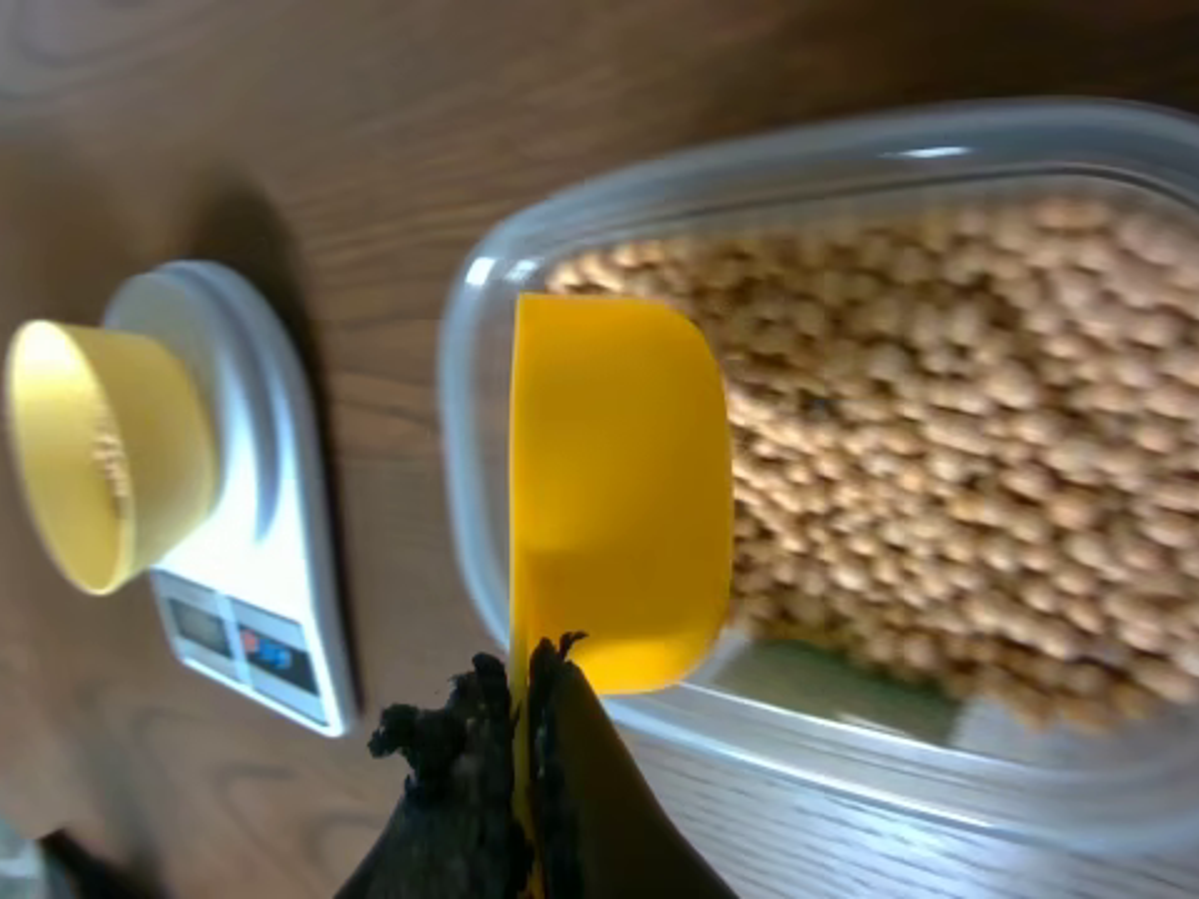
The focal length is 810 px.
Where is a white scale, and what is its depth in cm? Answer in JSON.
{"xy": [246, 578], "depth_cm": 38.4}
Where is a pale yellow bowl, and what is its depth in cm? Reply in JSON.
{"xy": [151, 420], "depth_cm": 32.1}
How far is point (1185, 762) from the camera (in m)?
0.121
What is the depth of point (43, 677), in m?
0.703
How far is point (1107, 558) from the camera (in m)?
0.138
